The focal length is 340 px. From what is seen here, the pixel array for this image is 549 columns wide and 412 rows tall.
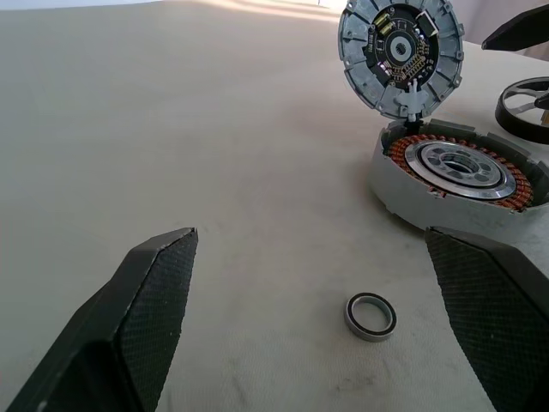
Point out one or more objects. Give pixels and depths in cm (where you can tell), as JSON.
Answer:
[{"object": "spoked rotor", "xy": [528, 98], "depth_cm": 30.8}, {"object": "small dark-rimmed metal ring", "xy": [370, 317]}]

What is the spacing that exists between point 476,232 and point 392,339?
0.072m

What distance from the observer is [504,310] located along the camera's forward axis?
0.067 meters

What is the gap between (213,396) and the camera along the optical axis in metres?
0.108

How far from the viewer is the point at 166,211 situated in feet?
0.563

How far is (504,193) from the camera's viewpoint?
17.4 cm

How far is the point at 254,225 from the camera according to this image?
6.67 inches

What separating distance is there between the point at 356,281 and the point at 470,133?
0.141m

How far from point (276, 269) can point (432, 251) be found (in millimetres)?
71

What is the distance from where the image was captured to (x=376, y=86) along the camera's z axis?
21.1cm

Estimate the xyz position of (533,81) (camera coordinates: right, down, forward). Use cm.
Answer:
(24.0, -11.7, 30.6)

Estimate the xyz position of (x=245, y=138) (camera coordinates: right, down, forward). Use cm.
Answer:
(-2.1, -4.9, 23.9)

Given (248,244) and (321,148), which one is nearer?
(248,244)

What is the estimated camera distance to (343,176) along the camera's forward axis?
214 millimetres

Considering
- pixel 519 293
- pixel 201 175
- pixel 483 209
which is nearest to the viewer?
pixel 519 293

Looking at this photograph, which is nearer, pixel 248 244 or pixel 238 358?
pixel 238 358

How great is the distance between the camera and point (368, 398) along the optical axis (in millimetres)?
112

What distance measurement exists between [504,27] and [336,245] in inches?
7.86
